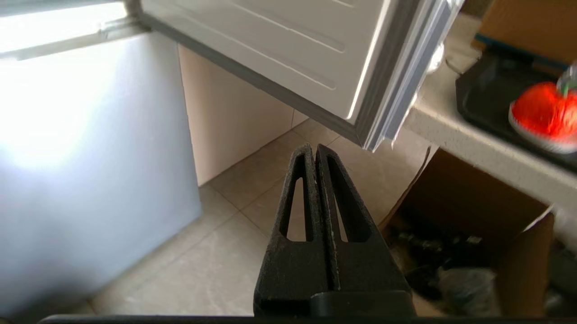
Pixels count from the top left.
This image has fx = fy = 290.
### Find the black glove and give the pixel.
Not in this picture.

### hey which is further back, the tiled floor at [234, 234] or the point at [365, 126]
tiled floor at [234, 234]

